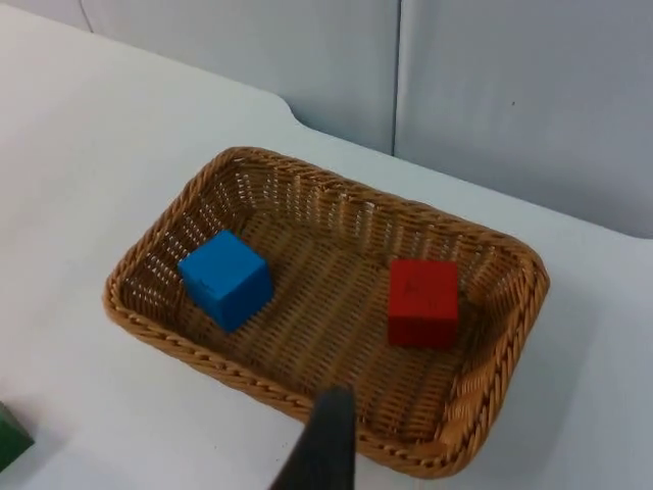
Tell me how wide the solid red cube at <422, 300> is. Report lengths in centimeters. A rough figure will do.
about 5 cm
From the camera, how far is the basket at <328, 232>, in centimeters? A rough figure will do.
about 54 cm
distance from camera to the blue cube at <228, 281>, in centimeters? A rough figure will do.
about 46 cm
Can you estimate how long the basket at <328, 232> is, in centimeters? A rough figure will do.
about 29 cm
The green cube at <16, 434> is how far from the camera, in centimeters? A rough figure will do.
about 45 cm
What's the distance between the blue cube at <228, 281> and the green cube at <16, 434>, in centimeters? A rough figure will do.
about 18 cm
